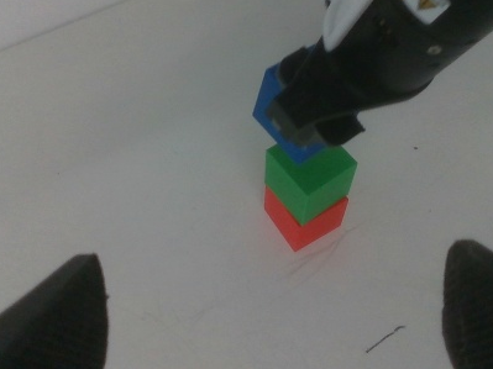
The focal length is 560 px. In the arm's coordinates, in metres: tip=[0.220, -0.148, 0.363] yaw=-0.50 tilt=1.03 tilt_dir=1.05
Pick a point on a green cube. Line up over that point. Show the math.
Green cube: at (308, 173)
Going straight down, the gripper lands: below the image
Error right in the image ≈ 0.032 m
Error up in the image ≈ 0.182 m
Image right, in the arm's axes = (cos(yaw), sin(yaw)) = (cos(-0.50), sin(-0.50)) = (0.878, -0.479)
Image up, in the arm's axes = (-sin(yaw), cos(yaw)) = (0.479, 0.878)
Move = error right * image right + error up * image up = 0.032 * (0.878, -0.479) + 0.182 * (0.479, 0.878) = (0.115, 0.144) m
Target = tip + move = (0.220, -0.148) + (0.115, 0.144) = (0.335, -0.004) m
Length of the move = sqrt(0.115^2 + 0.144^2) = 0.184 m
Lined up to begin with (within 0.02 m)? 0.184 >= 0.02, so no
